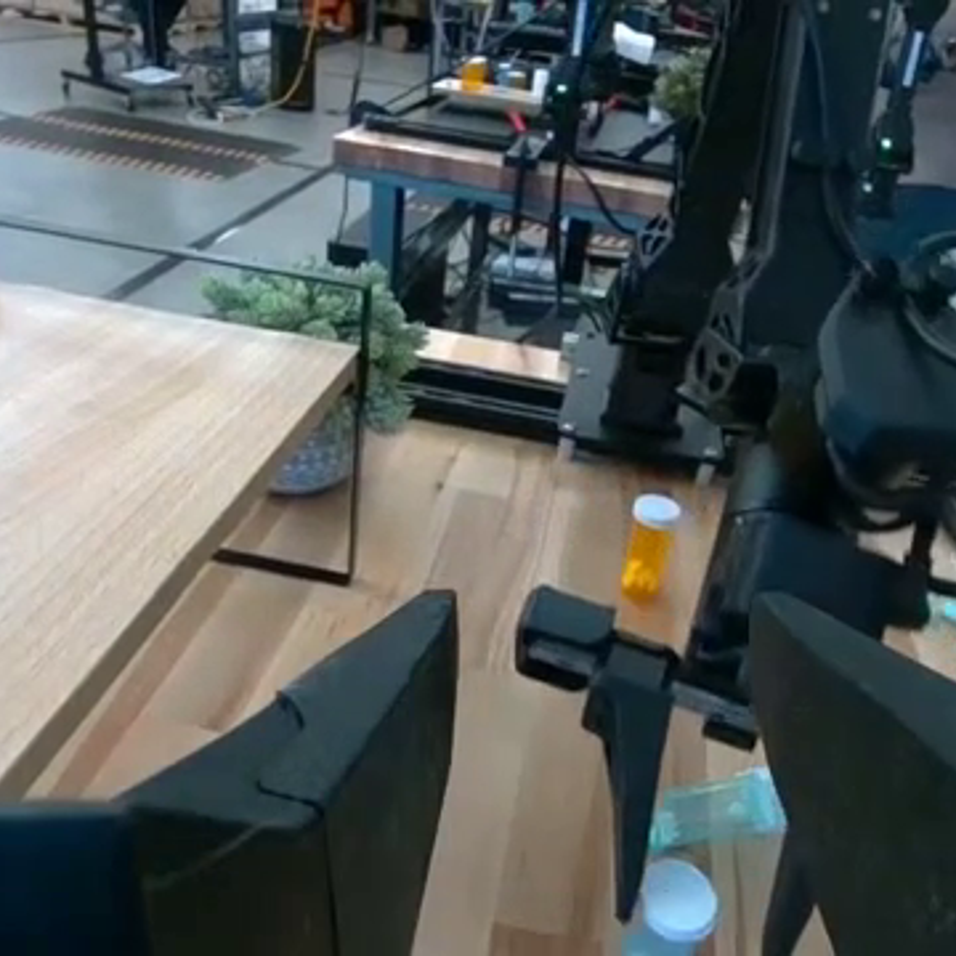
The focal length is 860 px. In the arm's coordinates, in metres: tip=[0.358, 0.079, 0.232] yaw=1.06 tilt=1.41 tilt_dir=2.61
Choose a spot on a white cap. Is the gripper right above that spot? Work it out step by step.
White cap: pixel (681, 904)
Spot straight below the gripper: below the image
Offset right in the image: about 0.060 m
Offset up in the image: about 0.094 m
Image right, in the arm's axes = (cos(yaw), sin(yaw)) = (cos(1.06), sin(1.06)) = (0.489, 0.872)
Image up, in the arm's axes = (-sin(yaw), cos(yaw)) = (-0.872, 0.489)
Move = offset right * image right + offset up * image up = 0.060 * (0.489, 0.872) + 0.094 * (-0.872, 0.489) = (-0.053, 0.098) m
Goal = tip + move = (0.358, 0.079) + (-0.053, 0.098) = (0.305, 0.177) m
Distance to move = sqrt((-0.053)^2 + 0.098^2) = 0.111 m
Lined up (within 0.02 m)? 0.111 >= 0.02, so no
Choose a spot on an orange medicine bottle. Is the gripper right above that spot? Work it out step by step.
Orange medicine bottle: pixel (657, 513)
Spot straight below the gripper: below the image
Offset right in the image: about 0.078 m
Offset up in the image: about 0.339 m
Image right, in the arm's axes = (cos(yaw), sin(yaw)) = (cos(1.06), sin(1.06)) = (0.489, 0.872)
Image up, in the arm's axes = (-sin(yaw), cos(yaw)) = (-0.872, 0.489)
Move = offset right * image right + offset up * image up = 0.078 * (0.489, 0.872) + 0.339 * (-0.872, 0.489) = (-0.257, 0.234) m
Goal = tip + move = (0.358, 0.079) + (-0.257, 0.234) = (0.101, 0.313) m
Distance to move = sqrt((-0.257)^2 + 0.234^2) = 0.348 m
Lined up (within 0.02 m)? 0.348 >= 0.02, so no
